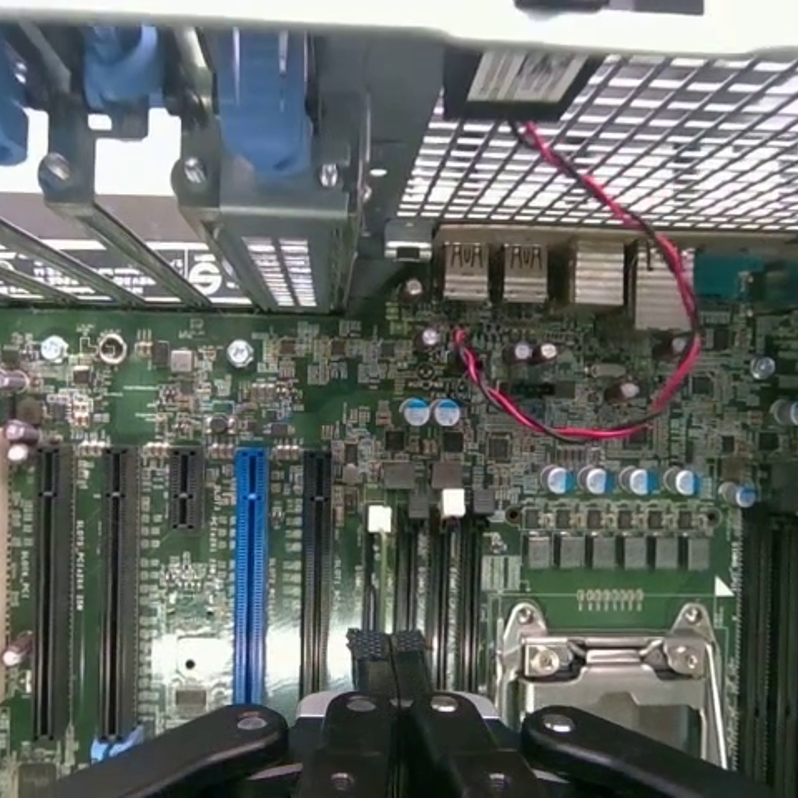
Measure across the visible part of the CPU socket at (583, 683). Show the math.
Physical size ≈ 7.3 cm
Endpoints: (496, 682), (720, 685)
Apparent size = √((720 − 496)² + (685 − 682)²) = 224 px
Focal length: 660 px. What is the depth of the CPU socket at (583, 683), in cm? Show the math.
Depth = focal length × physical size ÷ apparent size = 660 × 7.3 ÷ 224 = 21.5 cm
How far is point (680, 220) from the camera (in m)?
0.171
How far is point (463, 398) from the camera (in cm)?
21.2
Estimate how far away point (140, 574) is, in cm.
20.8
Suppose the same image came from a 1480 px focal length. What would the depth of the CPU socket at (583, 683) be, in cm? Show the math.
Depth = focal length × physical size ÷ apparent size = 1480 × 7.3 ÷ 224 = 48.2 cm
